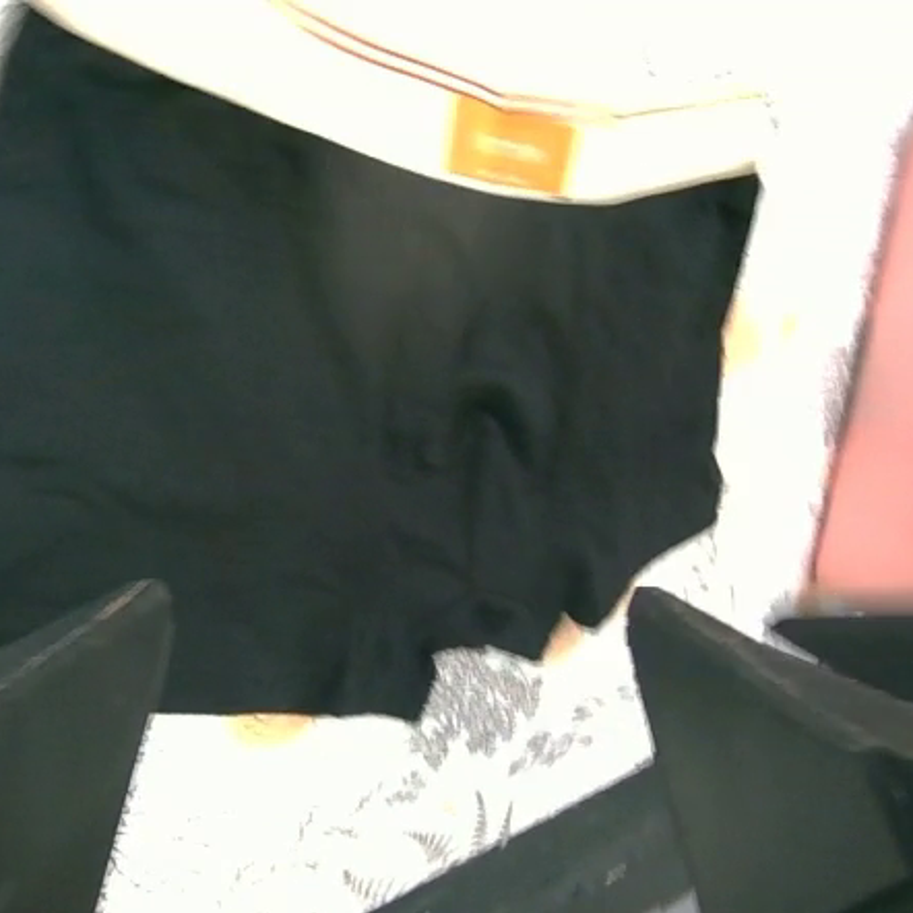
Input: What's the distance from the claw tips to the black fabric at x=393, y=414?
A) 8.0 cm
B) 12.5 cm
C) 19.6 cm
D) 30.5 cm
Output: B
